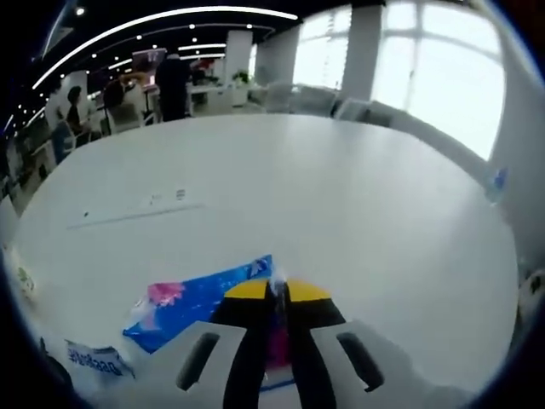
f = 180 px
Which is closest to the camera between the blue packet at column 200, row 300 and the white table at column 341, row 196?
blue packet
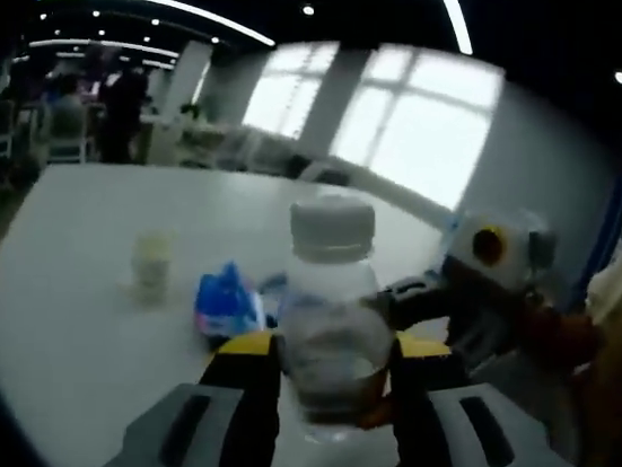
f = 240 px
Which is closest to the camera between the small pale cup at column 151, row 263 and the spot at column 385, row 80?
small pale cup at column 151, row 263
